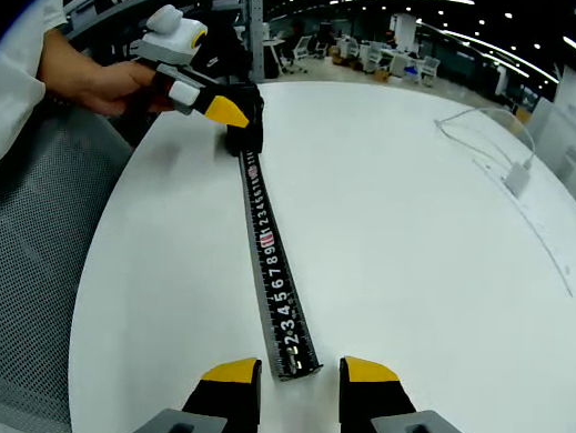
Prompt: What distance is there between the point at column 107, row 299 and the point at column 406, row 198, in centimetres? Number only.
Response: 31.0

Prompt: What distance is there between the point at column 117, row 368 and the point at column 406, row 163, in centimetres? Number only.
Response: 37.7

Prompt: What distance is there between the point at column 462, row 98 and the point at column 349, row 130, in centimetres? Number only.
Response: 444.1

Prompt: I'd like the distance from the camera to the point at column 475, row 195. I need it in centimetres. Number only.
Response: 24.6

